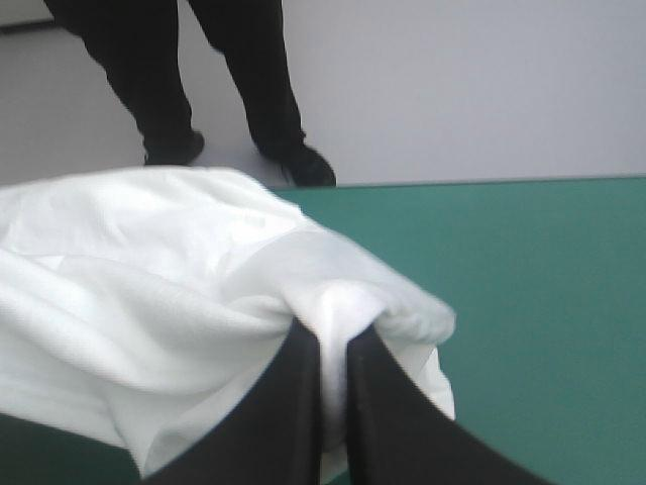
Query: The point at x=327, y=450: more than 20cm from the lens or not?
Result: Nope
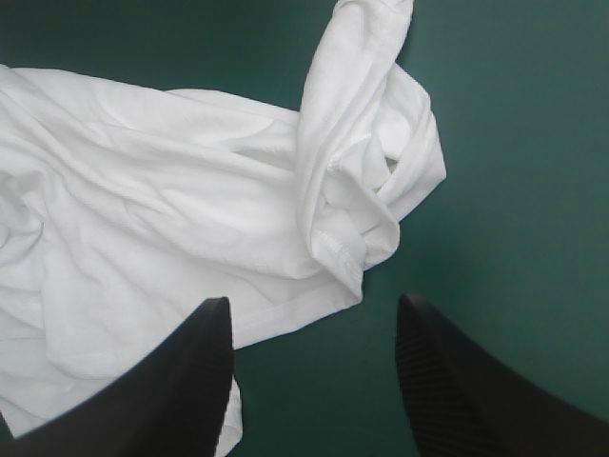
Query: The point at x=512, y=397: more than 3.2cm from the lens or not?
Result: Yep
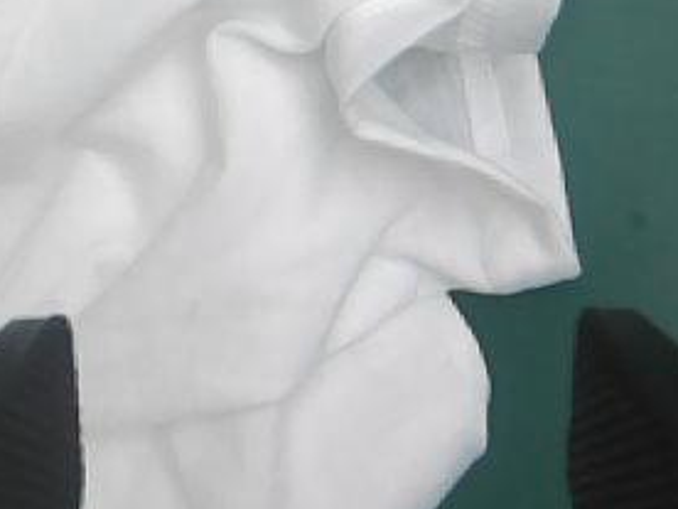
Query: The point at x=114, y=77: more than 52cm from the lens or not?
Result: Nope
